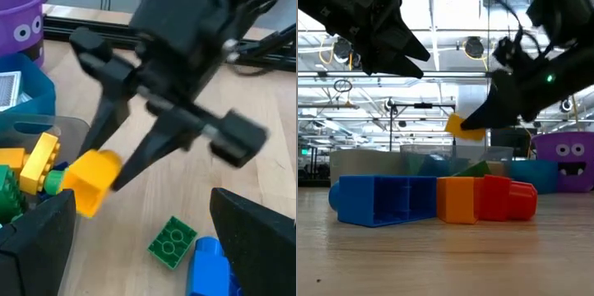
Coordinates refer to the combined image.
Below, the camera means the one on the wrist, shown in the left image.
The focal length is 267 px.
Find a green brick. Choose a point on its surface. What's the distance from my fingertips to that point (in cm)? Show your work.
Where the fingertips would meet: pixel (141, 197), depth ≈ 11.0 cm
Green brick: pixel (173, 241), depth ≈ 27.2 cm
Forward = object depth - fingertip depth = 27.2 - 11.0 = 16.2 cm
Right of the fingertips ≈ 4.7 cm
Down from the fingertips ≈ 7.3 cm
Distance = √(forward² + right² + down²) = √(16.2² + 4.7² + 7.3²) = 18.4 cm
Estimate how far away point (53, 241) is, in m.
0.080
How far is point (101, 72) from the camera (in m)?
0.214
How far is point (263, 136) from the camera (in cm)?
18.1
